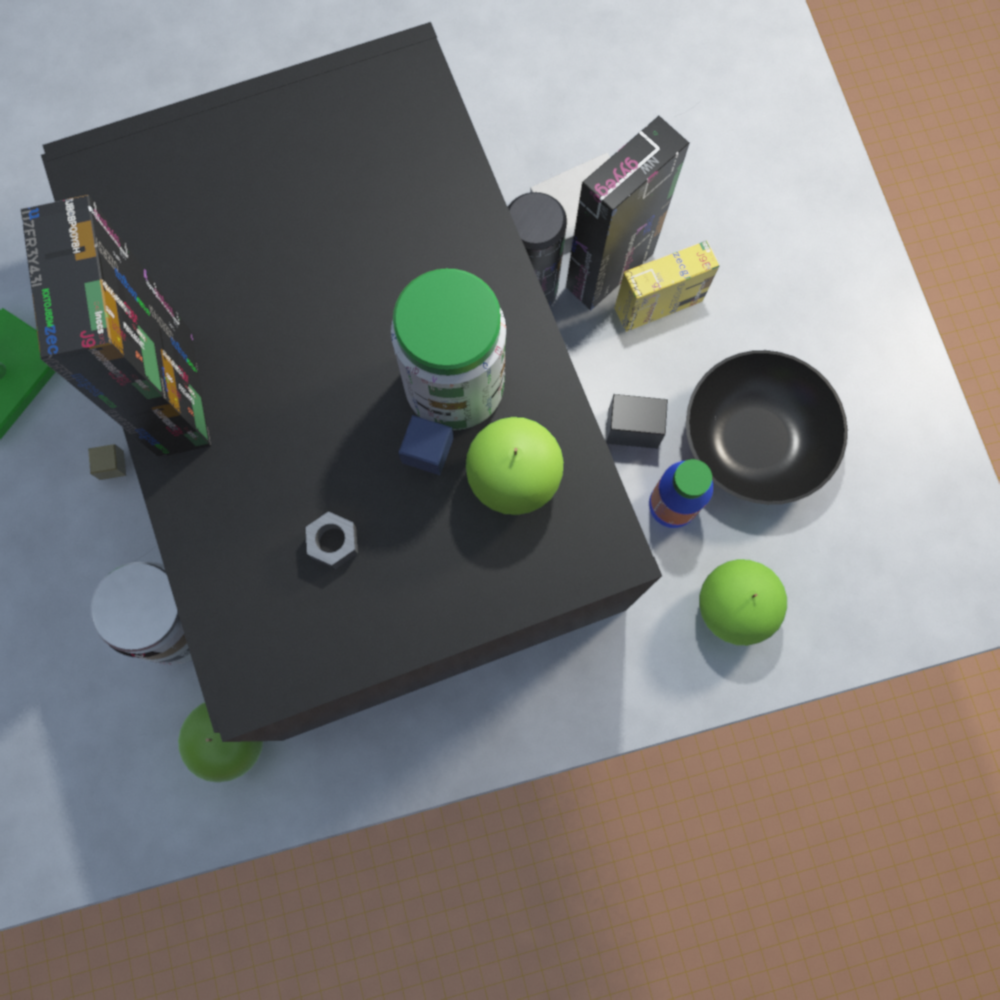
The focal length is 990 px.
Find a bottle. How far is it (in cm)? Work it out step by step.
Pixel: (681, 493)
Opposite edges: (660, 479), (703, 507)
Span in the image = √((703 - 660)² + (507 - 479)²) = 51 px
Physical span ≈ 4.2 cm
Depth = focal length · physical span / span in the image = 990 · 4.2 / 51 = 81.5 cm
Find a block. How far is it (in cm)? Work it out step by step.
Pixel: (426, 445)
Opposite edges: (418, 467), (433, 422)
Span in the image = √((433 - 418)² + (467 - 422)²) = 47 px
Physical span ≈ 3.2 cm
Depth = focal length · physical span / span in the image = 990 · 3.2 / 47 = 67.4 cm
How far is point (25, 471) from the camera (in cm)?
90.0
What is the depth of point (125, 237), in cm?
74.3
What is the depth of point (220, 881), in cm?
153.0
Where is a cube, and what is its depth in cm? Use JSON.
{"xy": [107, 462], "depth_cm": 87.7}
